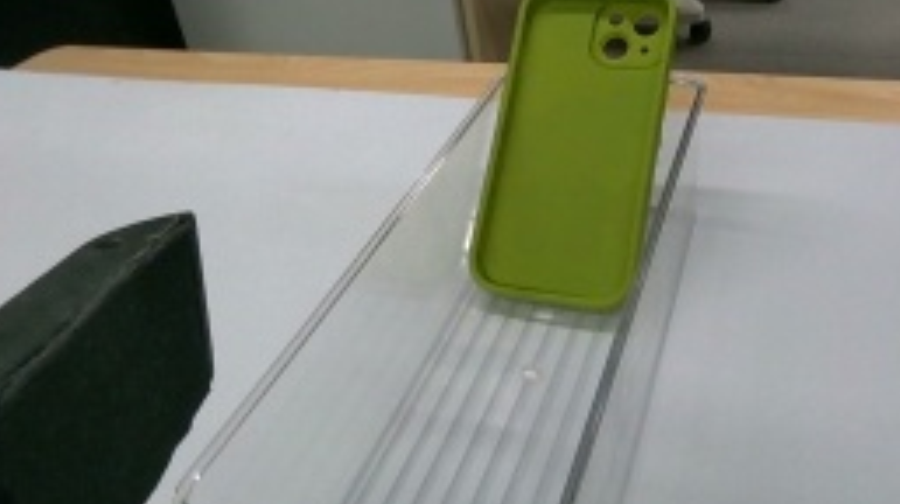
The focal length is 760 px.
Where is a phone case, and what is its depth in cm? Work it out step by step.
Position in the image: (569, 183)
Opposite edges: (497, 128), (656, 153)
Apparent span = sqrt((656 - 497)^2 + (153 - 128)^2) = 161 px
Physical span: about 7.6 cm
Distance from the camera = focal length * physical span / apparent span = 760 * 7.6 / 161 = 35.9 cm
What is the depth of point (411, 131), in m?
0.49
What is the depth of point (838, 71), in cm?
178.2
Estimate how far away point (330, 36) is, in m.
1.80
